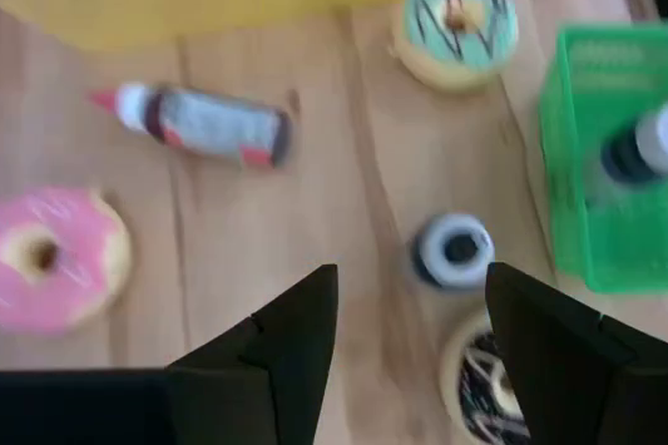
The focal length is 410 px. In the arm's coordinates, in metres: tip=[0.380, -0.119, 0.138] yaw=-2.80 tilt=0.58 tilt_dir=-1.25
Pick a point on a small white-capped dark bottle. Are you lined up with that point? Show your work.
Small white-capped dark bottle: pixel (454, 250)
Where the gripper would land: (395, 296)
Error right in the image ≈ 0.018 m
Error up in the image ≈ 0.016 m
Image right, in the arm's axes = (cos(yaw), sin(yaw)) = (cos(-2.80), sin(-2.80)) = (-0.942, -0.335)
Image up, in the arm's axes = (-sin(yaw), cos(yaw)) = (0.335, -0.942)
Move = error right · image right + error up · image up = 0.018 · (-0.942, -0.335) + 0.016 · (0.335, -0.942) = (-0.012, -0.021) m
Goal = tip + move = (0.380, -0.119) + (-0.012, -0.021) = (0.368, -0.140) m
Length of the move = √((-0.012)² + (-0.021)²) = 0.024 m
Lined up (within 0.02 m)? 0.024 ≥ 0.02, so no
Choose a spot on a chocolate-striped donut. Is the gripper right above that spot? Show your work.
Chocolate-striped donut: pixel (488, 382)
Where the gripper would land: (395, 296)
Error right in the image ≈ 0.048 m
Error up in the image ≈ -0.046 m
Image right, in the arm's axes = (cos(yaw), sin(yaw)) = (cos(-2.80), sin(-2.80)) = (-0.942, -0.335)
Image up, in the arm's axes = (-sin(yaw), cos(yaw)) = (0.335, -0.942)
Move = error right · image right + error up · image up = 0.048 · (-0.942, -0.335) + (-0.046) · (0.335, -0.942) = (-0.061, 0.027) m
Goal = tip + move = (0.380, -0.119) + (-0.061, 0.027) = (0.319, -0.092) m
Length of the move = √((-0.061)² + 0.027²) = 0.067 m
Lined up (within 0.02 m)? 0.067 ≥ 0.02, so no
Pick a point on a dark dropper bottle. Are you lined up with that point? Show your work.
Dark dropper bottle: pixel (667, 137)
Where the gripper would land: (395, 296)
Error right in the image ≈ 0.116 m
Error up in the image ≈ 0.068 m
Image right, in the arm's axes = (cos(yaw), sin(yaw)) = (cos(-2.80), sin(-2.80)) = (-0.942, -0.335)
Image up, in the arm's axes = (-sin(yaw), cos(yaw)) = (0.335, -0.942)
Move = error right · image right + error up · image up = 0.116 · (-0.942, -0.335) + 0.068 · (0.335, -0.942) = (-0.086, -0.103) m
Goal = tip + move = (0.380, -0.119) + (-0.086, -0.103) = (0.294, -0.222) m
Length of the move = √((-0.086)² + (-0.103)²) = 0.134 m
Lined up (within 0.02 m)? 0.134 ≥ 0.02, so no
